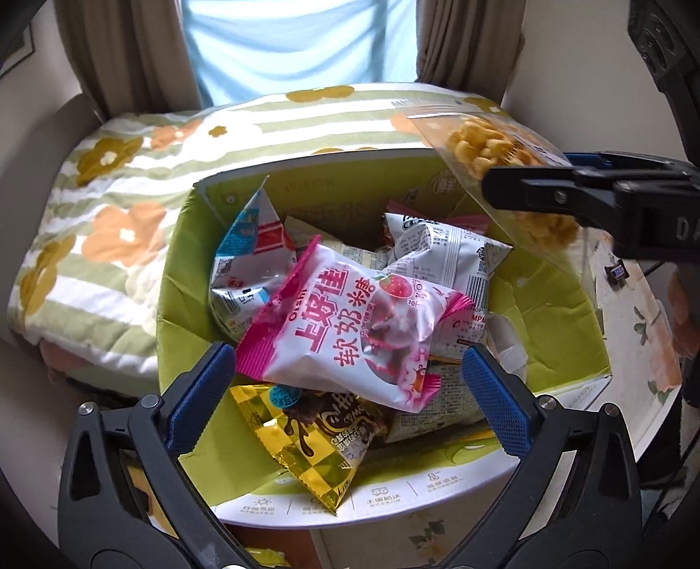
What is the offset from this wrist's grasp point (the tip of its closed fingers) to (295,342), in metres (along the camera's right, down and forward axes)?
(-0.031, 0.008, 0.016)

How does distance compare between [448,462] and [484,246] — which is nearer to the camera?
[448,462]

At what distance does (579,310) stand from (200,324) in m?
0.309

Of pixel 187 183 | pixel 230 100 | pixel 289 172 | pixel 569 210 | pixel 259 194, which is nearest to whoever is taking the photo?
pixel 569 210

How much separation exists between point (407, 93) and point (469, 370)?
1.105 m

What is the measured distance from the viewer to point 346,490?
12.0 cm

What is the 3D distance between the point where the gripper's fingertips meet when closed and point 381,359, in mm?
28

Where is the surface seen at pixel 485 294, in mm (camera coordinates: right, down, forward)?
(92, 18, 166)

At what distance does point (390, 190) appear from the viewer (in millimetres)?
259

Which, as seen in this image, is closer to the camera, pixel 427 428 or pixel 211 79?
pixel 427 428

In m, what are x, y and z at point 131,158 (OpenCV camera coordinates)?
(-0.762, -0.383, 0.650)

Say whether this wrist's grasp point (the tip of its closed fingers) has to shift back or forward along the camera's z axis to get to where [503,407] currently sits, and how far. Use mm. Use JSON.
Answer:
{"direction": "back", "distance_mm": 62}

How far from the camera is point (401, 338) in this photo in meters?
0.149

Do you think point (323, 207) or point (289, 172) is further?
point (323, 207)

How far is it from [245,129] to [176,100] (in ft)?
2.031

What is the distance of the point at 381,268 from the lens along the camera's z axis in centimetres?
21.9

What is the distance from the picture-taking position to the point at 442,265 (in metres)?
0.180

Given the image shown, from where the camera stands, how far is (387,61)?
1089mm

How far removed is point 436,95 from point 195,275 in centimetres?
115.0

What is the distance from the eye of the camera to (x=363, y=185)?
247mm

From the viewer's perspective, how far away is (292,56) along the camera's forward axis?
97.7 cm

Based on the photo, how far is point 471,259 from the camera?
0.567 ft

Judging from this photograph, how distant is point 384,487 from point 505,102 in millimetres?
1598

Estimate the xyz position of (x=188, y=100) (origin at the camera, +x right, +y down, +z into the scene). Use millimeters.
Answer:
(-783, -813, 945)

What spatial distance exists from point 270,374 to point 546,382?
24.8cm

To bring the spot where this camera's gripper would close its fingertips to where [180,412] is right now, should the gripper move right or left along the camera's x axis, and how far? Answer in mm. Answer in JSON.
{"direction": "left", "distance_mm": 50}

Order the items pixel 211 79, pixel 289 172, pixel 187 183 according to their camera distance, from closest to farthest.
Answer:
pixel 289 172, pixel 187 183, pixel 211 79
